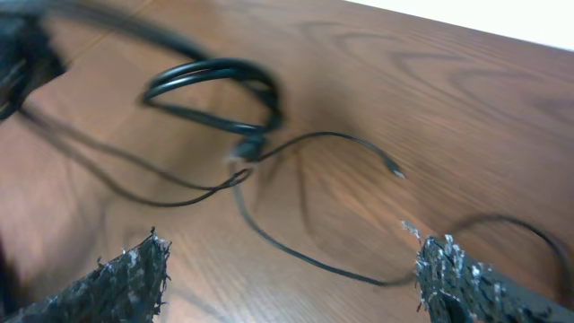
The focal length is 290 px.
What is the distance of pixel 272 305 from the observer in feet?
1.017

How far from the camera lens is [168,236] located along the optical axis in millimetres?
391

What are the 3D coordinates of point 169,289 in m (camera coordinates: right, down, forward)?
(-0.139, 0.157, 0.351)

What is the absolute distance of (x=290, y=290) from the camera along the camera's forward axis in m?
0.314

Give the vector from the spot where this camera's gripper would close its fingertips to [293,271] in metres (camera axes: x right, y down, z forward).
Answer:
(0.011, 0.089, 0.228)

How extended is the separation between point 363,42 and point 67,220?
0.561 m

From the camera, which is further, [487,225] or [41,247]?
[41,247]

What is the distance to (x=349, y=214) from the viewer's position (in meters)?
0.340

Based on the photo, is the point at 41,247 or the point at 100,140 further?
the point at 100,140

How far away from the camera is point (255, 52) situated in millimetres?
556

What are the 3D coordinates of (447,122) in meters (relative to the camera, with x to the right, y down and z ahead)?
(0.209, -0.048, 0.370)

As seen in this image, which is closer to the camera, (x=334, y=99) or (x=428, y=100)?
(x=428, y=100)

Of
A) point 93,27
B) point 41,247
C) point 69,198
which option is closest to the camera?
point 41,247

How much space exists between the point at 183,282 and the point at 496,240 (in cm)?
34.7

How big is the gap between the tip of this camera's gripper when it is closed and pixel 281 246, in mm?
256

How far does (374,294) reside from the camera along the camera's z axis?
0.951 feet

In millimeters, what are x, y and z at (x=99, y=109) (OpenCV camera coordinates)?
(-382, -105, 596)

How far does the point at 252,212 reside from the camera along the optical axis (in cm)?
37.7

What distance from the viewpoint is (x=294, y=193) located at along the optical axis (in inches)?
14.76

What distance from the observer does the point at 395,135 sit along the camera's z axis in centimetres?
38.1

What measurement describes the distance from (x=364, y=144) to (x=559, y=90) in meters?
0.241

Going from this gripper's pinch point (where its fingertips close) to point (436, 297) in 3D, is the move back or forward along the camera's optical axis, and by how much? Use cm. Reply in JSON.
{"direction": "back", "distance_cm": 1.9}

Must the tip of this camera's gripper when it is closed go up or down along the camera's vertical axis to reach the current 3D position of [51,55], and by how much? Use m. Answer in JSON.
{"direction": "up", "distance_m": 0.105}

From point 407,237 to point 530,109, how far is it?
0.732 feet

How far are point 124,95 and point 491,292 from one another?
2.207 ft

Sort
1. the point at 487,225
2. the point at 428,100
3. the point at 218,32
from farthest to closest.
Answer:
the point at 218,32 → the point at 428,100 → the point at 487,225

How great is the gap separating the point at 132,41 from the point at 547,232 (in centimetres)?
84.8
